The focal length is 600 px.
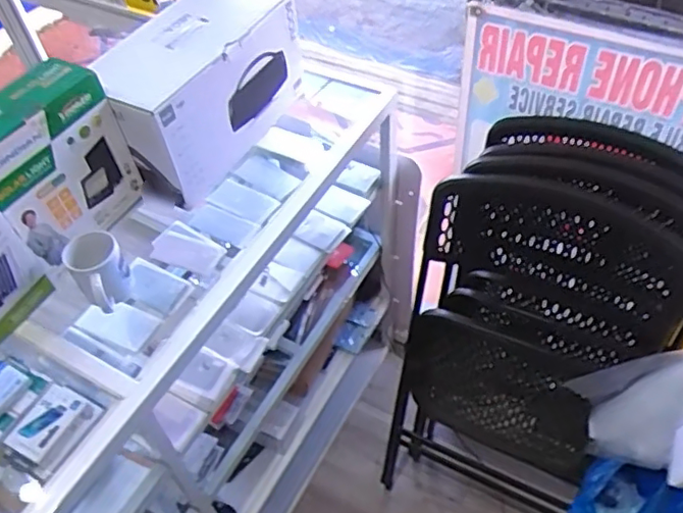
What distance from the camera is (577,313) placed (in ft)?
4.24

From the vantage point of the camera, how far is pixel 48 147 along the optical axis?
0.84 meters

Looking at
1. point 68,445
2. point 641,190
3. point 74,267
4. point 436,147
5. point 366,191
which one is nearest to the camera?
point 74,267

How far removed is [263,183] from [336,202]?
0.764ft

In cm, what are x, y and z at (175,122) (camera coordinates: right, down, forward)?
(-26.0, -21.0, 93.8)

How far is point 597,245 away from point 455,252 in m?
0.28

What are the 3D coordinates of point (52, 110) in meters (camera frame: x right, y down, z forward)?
(-0.394, -0.199, 0.816)

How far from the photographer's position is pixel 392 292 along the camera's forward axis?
1872 millimetres

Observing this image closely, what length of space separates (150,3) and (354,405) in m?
1.28

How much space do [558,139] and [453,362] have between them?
543 millimetres

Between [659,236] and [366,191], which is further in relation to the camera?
[366,191]

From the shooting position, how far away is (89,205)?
958 mm

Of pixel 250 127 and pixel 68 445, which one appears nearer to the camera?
pixel 68 445

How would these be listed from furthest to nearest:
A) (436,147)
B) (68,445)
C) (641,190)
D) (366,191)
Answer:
(436,147)
(366,191)
(641,190)
(68,445)

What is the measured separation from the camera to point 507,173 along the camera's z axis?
1156mm

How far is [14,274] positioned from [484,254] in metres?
0.88

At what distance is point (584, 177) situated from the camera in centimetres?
115.1

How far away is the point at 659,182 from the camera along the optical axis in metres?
1.09

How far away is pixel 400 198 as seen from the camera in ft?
5.08

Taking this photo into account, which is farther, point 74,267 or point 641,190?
point 641,190

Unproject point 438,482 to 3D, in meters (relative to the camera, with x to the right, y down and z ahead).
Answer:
(0.287, 0.665, 1.804)

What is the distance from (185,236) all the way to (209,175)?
298 mm

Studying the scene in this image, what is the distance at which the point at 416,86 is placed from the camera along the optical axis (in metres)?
2.83
